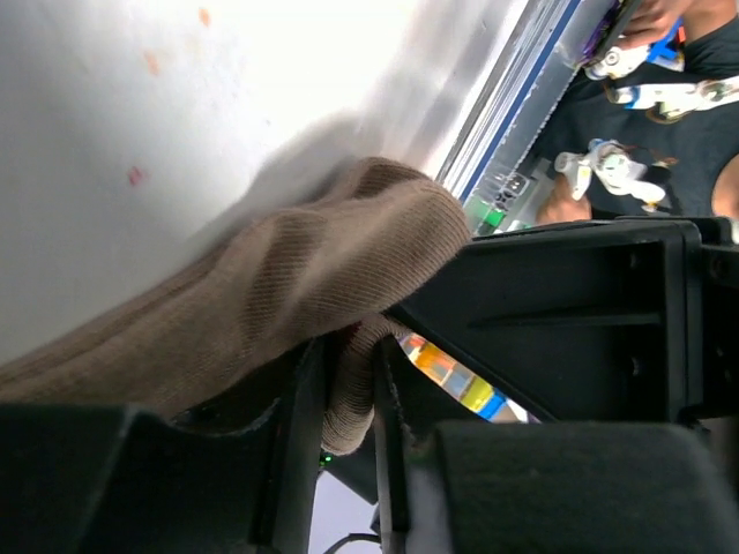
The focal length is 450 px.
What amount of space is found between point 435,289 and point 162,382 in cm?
7.9

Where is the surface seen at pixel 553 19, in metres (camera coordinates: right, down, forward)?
(0.087, -0.122, 0.208)

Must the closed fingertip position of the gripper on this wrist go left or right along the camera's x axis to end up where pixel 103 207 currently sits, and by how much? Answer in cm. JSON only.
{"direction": "left", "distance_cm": 2.0}

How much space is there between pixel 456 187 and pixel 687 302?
14.9 centimetres

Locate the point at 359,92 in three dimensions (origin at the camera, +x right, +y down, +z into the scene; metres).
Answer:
(-0.001, -0.034, 0.083)

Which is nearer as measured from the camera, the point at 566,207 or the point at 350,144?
the point at 350,144

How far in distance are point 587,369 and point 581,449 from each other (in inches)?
4.30

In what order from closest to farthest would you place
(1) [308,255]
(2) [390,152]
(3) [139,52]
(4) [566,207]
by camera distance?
(3) [139,52], (1) [308,255], (2) [390,152], (4) [566,207]

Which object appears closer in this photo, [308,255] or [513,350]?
[308,255]

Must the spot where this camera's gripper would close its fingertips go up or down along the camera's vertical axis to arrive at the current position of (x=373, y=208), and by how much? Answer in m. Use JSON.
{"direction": "up", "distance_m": 0.033}

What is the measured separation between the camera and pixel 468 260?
0.417 ft

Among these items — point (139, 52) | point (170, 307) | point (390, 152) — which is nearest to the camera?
point (139, 52)

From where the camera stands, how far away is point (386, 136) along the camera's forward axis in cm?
10.8

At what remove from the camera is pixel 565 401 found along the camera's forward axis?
131 millimetres

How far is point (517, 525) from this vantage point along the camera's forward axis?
0.097 ft

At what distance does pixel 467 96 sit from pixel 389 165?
7.5 cm

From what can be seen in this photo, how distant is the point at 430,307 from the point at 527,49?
141 mm

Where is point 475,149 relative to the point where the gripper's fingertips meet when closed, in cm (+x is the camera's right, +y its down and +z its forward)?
(6.0, -8.4, 8.0)

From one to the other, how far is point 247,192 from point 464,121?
0.14m

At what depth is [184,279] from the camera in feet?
0.22

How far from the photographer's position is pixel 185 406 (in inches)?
3.10

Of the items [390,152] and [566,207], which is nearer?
[390,152]

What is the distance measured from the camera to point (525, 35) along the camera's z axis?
0.601 ft

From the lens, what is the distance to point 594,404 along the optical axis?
131mm

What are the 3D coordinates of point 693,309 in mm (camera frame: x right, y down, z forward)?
(83, 8, 114)

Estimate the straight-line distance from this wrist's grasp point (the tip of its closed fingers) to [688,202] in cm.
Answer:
97.3

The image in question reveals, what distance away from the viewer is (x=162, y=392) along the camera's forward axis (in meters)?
0.07
